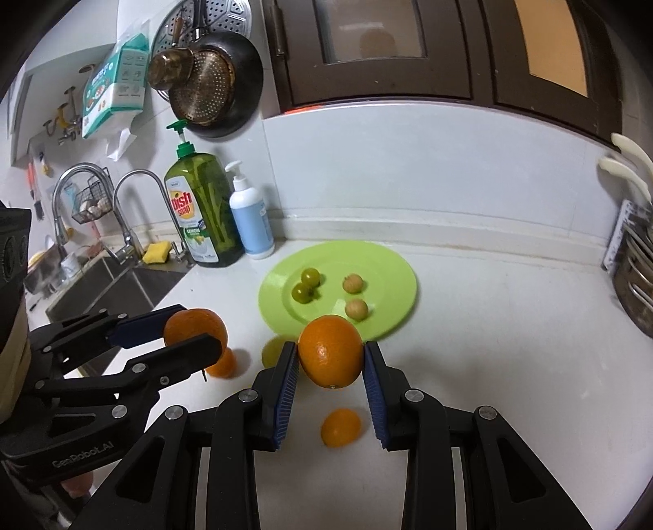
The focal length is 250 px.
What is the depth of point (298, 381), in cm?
25.8
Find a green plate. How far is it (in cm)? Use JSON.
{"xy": [388, 293], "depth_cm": 33.5}
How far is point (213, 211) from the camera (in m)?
0.401
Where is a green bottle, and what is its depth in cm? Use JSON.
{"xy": [198, 188], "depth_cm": 36.6}
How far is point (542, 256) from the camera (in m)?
0.356
